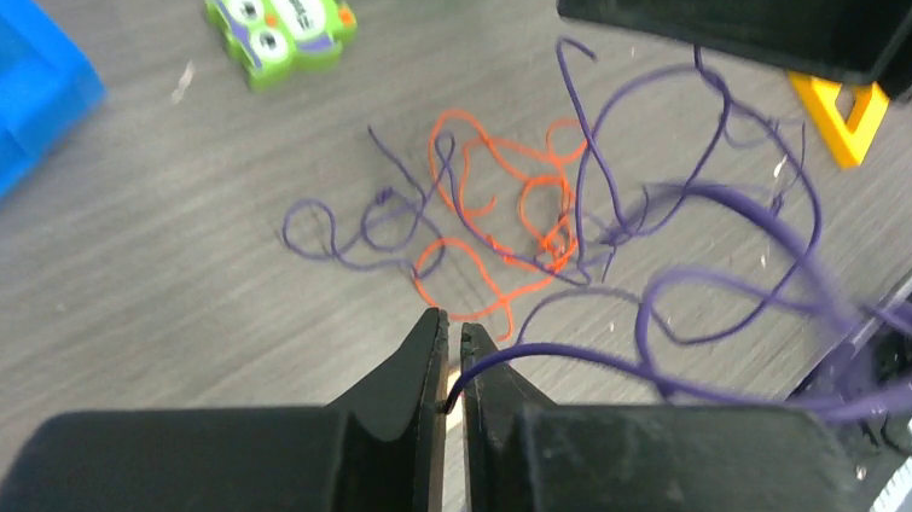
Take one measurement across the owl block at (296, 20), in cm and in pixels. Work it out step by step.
Physical size ≈ 7.0 cm
Edge pixels: (225, 46), (345, 3)
Apparent size = √((345 - 225)² + (46 - 3)²) = 127 px
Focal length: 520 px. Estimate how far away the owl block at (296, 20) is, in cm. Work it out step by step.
Depth = focal length · physical size / apparent size = 520 · 7.0 / 127 = 28.7 cm
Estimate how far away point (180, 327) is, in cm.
25.7
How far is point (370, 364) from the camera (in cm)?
28.9
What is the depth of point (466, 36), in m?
0.34
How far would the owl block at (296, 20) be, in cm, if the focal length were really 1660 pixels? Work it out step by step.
Depth = focal length · physical size / apparent size = 1660 · 7.0 / 127 = 91.5 cm
